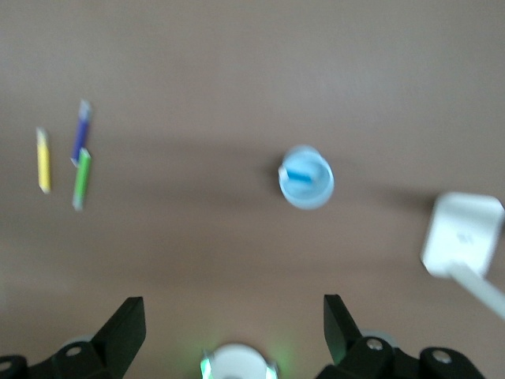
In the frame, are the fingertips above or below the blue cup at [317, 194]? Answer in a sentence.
The fingertips appear below the blue cup at [317, 194] in the frame.
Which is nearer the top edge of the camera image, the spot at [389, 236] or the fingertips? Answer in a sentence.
The spot at [389, 236] is closer to the top edge than the fingertips.
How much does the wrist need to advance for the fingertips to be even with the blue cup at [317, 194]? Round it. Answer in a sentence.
In the pointing direction, the distance still to close between the jaws and the blue cup at [317, 194] is 15 inches.
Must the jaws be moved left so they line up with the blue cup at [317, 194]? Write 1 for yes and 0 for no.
0
